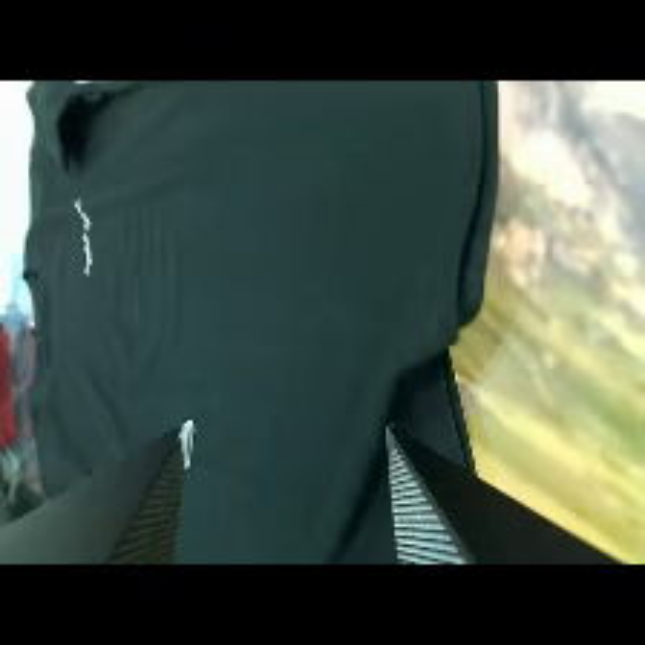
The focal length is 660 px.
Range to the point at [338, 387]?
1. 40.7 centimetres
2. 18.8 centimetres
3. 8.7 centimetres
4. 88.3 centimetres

1

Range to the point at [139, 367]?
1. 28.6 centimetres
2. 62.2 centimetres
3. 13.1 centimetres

2

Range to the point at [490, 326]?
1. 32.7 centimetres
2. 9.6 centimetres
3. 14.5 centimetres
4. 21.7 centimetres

1

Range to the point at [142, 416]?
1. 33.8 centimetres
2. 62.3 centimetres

2

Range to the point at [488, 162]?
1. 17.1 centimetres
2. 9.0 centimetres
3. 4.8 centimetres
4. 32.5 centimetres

4

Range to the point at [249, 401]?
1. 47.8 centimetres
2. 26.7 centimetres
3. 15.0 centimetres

1

